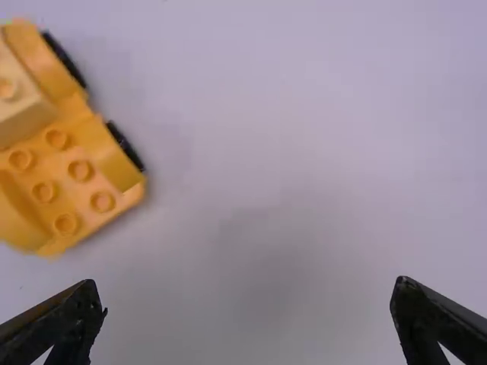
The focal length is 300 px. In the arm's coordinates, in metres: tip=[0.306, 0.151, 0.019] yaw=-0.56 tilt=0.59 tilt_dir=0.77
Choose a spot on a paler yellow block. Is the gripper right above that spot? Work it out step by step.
Paler yellow block: pixel (16, 99)
Where the gripper would land: (228, 268)
Offset right in the image ≈ -0.082 m
Offset up in the image ≈ 0.069 m
Image right, in the arm's axes = (cos(yaw), sin(yaw)) = (cos(-0.56), sin(-0.56)) = (0.847, -0.531)
Image up, in the arm's axes = (-sin(yaw), cos(yaw)) = (0.531, 0.847)
Move = offset right · image right + offset up · image up = -0.082 · (0.847, -0.531) + 0.069 · (0.531, 0.847) = (-0.033, 0.102) m
Target = tip + move = (0.306, 0.151) + (-0.033, 0.102) = (0.273, 0.253) m
Distance to move = √((-0.033)² + 0.102²) = 0.107 m
Lined up (within 0.02 m)? 0.107 ≥ 0.02, so no
